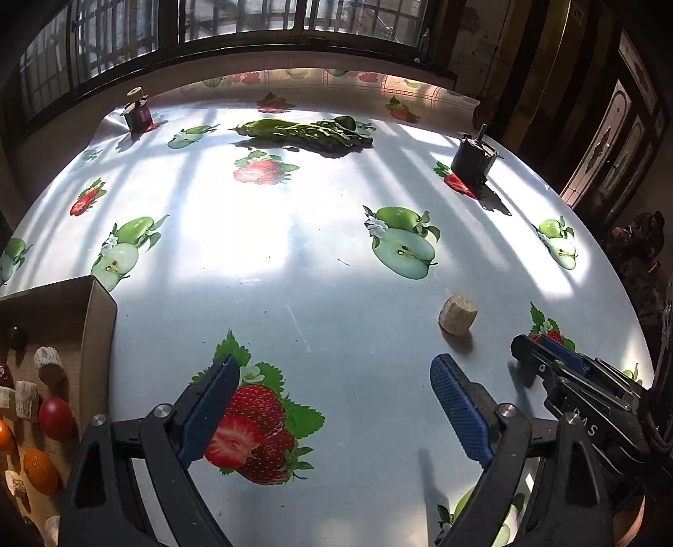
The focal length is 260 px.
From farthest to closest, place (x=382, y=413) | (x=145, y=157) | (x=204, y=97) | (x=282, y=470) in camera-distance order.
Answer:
(x=204, y=97)
(x=145, y=157)
(x=382, y=413)
(x=282, y=470)

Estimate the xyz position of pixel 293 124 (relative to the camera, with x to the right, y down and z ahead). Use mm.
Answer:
(-57, -220, 306)

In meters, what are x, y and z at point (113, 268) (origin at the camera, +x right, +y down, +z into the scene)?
(-0.197, -0.014, 0.167)

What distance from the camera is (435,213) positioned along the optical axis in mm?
256

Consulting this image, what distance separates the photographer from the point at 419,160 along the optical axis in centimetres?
33.0

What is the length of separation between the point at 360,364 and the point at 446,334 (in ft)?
0.226

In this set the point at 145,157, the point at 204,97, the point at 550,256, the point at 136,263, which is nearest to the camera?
the point at 136,263

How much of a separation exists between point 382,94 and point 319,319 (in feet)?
1.700

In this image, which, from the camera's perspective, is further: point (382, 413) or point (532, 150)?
point (532, 150)

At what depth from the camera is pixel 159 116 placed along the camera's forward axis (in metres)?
0.371

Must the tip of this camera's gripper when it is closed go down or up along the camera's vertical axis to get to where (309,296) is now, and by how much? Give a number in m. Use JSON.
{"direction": "up", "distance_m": 0.026}

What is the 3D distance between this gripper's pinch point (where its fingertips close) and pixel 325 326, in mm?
37

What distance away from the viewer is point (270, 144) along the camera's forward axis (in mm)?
305

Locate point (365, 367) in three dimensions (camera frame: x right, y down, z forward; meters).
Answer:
(0.019, 0.052, 0.154)

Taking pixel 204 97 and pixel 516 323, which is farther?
pixel 204 97

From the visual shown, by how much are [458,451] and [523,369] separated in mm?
91

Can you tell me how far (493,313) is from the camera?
19.0cm

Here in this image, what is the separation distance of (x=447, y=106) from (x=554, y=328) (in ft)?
1.718

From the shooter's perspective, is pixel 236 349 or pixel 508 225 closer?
pixel 236 349

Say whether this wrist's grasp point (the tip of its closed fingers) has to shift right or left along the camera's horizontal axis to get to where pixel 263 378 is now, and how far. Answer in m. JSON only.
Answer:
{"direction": "left", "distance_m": 0.042}

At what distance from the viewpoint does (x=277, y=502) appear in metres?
0.100

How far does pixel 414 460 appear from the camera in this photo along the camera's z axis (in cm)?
12.1

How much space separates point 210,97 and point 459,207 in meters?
0.524

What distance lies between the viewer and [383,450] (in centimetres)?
12.4

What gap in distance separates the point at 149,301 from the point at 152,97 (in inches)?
22.00

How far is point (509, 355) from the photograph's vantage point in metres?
0.167

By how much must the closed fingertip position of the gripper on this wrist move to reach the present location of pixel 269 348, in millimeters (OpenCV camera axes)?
(-40, 5, 22)
